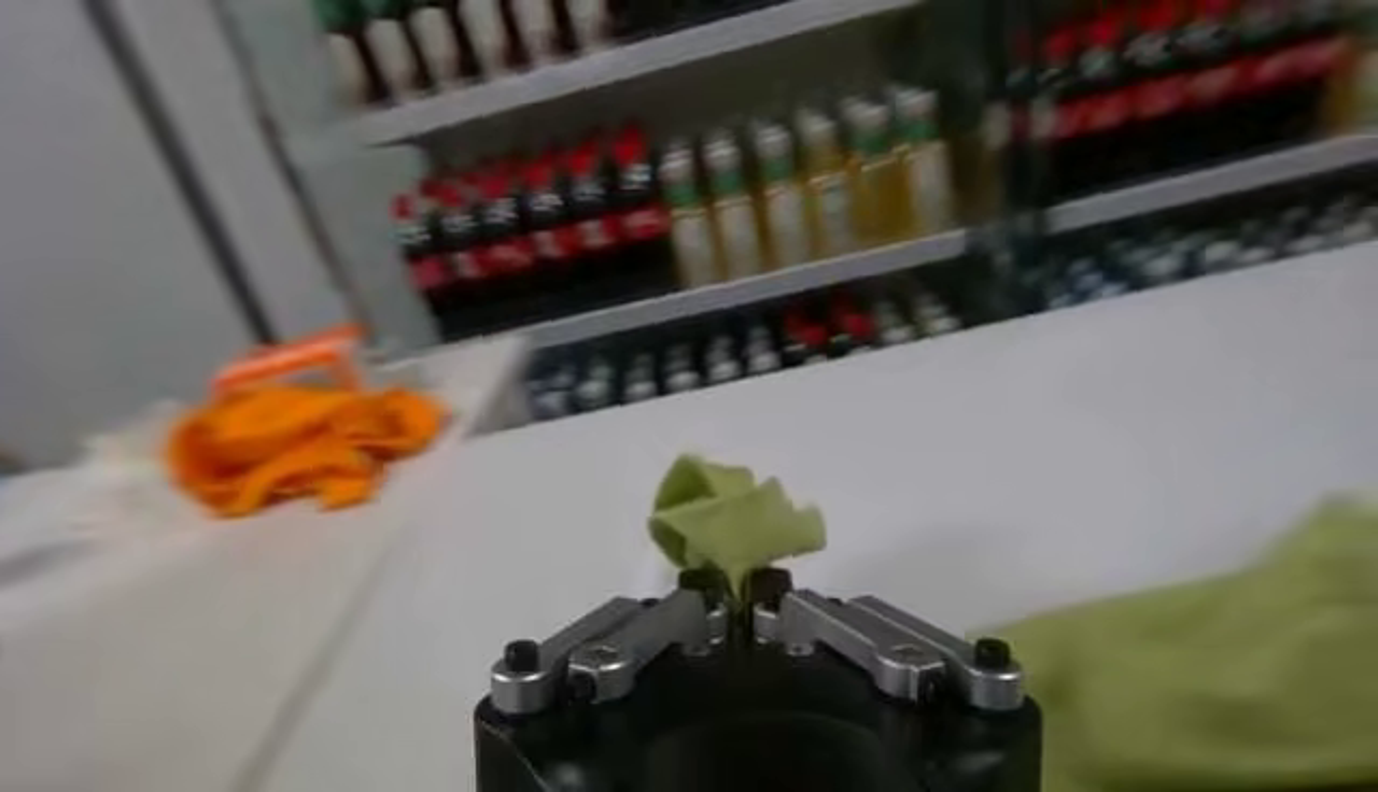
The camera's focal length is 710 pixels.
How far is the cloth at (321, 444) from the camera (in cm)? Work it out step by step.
True size ~ 24.3 cm
Opposite edges: (166, 458), (434, 435)
Apparent size = sqrt((434 - 166)**2 + (458 - 435)**2) = 269 px
Depth = focal length * true size / apparent size = 710 * 24.3 / 269 = 64.1 cm
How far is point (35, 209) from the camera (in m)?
1.667
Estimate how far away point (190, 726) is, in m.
0.407
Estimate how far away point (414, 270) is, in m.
1.124
